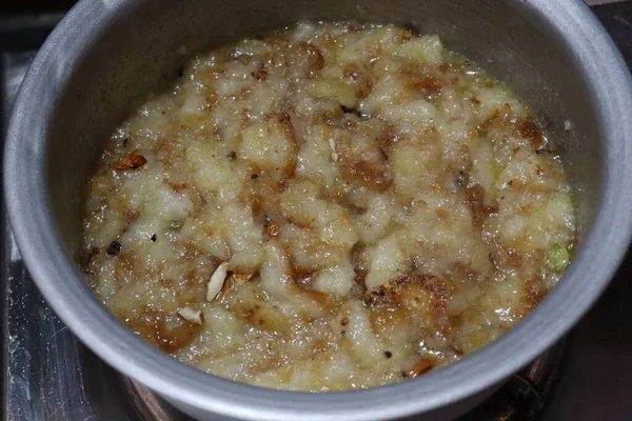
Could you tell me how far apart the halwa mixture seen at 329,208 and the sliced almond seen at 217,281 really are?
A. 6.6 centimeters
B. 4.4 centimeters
B
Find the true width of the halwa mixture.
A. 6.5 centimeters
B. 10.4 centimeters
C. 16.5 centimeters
C
